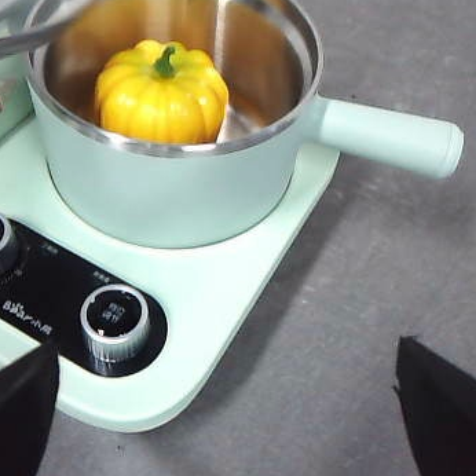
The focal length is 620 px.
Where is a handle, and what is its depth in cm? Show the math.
Position in the image: (412, 142)
Opposite edges: (318, 125), (461, 153)
Apparent size = sqrt((461 - 318)^2 + (153 - 125)^2) = 146 px
Real size: about 7.7 cm
Distance = focal length * real size / apparent size = 620 * 7.7 / 146 = 32.7 cm
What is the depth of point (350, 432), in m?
0.356
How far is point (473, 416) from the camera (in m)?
0.089
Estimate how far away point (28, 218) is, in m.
0.356
